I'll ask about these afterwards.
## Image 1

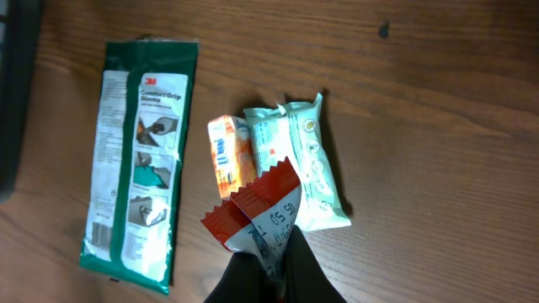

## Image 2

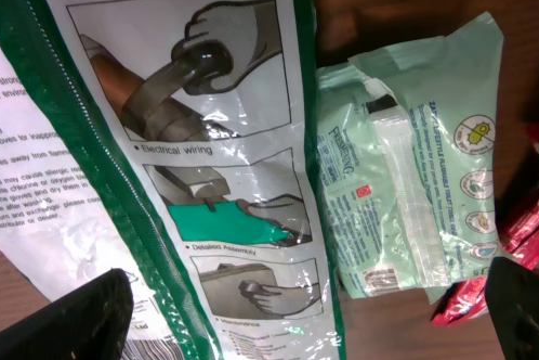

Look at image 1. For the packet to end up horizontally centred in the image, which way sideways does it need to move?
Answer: Right.
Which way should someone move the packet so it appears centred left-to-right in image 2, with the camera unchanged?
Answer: Right.
